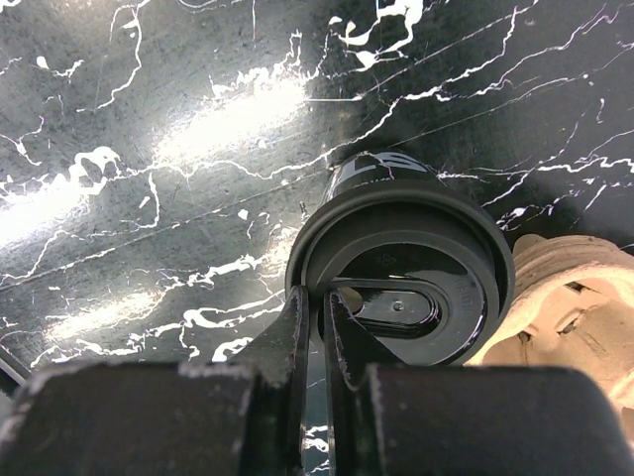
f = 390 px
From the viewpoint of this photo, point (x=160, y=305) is 30cm away.
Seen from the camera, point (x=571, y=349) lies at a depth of 25cm.
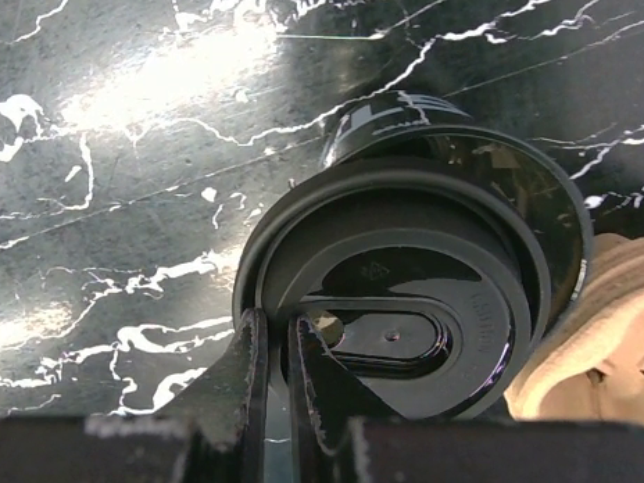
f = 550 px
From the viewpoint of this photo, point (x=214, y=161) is 24cm away.
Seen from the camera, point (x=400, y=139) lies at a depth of 16cm.
